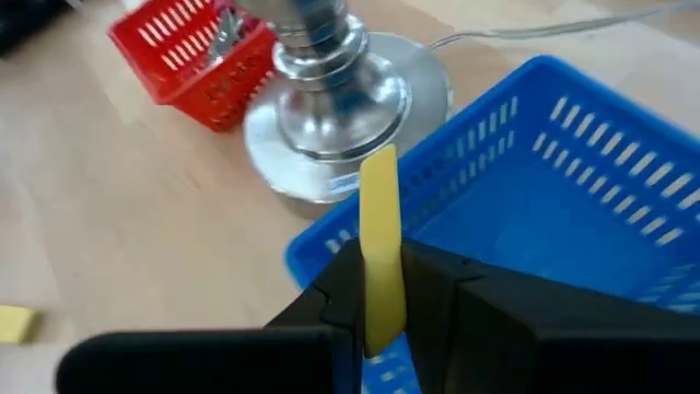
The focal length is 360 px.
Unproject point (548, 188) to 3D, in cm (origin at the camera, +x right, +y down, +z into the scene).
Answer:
(10.8, -0.4, 19.2)

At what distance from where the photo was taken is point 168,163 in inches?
10.71

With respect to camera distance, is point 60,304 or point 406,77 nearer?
point 406,77

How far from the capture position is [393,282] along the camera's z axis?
8.9cm

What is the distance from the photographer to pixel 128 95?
32.1 centimetres

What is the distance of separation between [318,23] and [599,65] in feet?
0.610

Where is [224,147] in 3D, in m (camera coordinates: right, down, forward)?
(-0.093, -0.037, 0.266)

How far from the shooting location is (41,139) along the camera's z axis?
0.323 metres

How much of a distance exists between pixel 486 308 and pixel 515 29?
25.7 centimetres

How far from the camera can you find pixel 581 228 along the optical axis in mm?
180

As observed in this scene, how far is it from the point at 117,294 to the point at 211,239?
72 mm

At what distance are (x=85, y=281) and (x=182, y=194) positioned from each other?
8.7 centimetres

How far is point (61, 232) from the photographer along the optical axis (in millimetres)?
267

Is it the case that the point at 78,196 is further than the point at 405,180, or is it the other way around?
the point at 78,196

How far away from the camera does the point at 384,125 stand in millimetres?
186

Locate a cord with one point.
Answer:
(527, 32)

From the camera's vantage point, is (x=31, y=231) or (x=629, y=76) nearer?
(x=629, y=76)

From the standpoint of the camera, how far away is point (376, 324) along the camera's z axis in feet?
0.273
